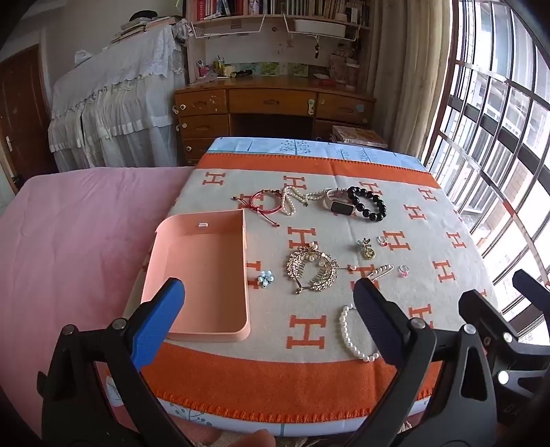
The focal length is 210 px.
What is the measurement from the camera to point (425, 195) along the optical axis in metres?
0.42

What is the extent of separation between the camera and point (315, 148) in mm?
563

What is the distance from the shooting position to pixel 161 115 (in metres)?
1.11

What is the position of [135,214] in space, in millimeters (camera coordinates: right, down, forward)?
(-405, -2, 546)

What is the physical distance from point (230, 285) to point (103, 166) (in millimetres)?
1663

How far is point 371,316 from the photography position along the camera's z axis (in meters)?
0.09

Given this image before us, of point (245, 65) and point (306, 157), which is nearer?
point (306, 157)

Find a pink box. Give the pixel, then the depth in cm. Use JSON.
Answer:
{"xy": [203, 275], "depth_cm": 27.7}

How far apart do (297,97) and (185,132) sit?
73.5 centimetres

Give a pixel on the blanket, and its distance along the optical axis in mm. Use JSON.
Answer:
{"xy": [430, 220], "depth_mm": 360}

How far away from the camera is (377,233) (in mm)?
338

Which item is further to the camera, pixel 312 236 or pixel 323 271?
pixel 312 236

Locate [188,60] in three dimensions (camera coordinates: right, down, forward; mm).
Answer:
(-561, -1064, 1084)

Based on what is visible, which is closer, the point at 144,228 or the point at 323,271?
the point at 323,271

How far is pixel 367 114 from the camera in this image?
3.362 feet

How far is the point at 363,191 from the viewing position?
0.41 meters

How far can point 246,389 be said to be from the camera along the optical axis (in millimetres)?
173

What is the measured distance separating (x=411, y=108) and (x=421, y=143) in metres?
0.15

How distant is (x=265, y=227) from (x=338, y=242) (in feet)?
0.40
